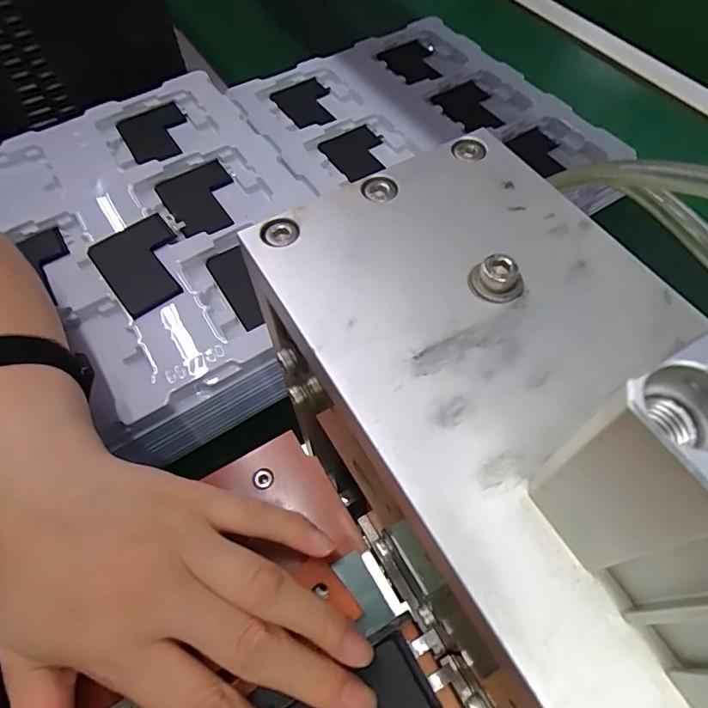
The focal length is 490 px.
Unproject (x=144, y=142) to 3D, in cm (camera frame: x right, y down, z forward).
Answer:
(-18.4, -18.6, 43.1)

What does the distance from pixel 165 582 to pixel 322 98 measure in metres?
0.496

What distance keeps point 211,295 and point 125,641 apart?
22.8 cm

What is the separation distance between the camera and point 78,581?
166 mm

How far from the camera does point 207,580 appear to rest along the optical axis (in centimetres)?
16.9

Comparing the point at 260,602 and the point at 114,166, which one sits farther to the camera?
the point at 114,166

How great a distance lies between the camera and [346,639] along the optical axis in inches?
6.89

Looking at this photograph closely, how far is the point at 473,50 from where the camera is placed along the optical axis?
1.803 feet

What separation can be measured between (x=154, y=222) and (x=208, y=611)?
29.3 centimetres

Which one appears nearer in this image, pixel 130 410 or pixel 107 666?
pixel 107 666

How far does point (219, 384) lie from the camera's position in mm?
313

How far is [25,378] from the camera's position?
0.741 ft

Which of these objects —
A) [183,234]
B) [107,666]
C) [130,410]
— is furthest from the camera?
[183,234]

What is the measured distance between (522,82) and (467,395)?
1.728 feet

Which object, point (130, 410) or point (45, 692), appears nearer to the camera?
point (45, 692)

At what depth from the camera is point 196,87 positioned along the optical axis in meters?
0.459

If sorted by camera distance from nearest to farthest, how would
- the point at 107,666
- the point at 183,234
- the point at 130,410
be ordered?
the point at 107,666 < the point at 130,410 < the point at 183,234

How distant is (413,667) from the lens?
18.7cm

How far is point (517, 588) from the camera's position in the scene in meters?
0.083

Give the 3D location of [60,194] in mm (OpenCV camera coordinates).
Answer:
(-244, -133, 408)

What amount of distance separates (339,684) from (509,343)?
0.464 ft

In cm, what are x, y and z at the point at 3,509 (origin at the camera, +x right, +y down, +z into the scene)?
(-13.4, 5.9, 18.7)

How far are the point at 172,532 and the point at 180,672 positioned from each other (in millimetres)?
44
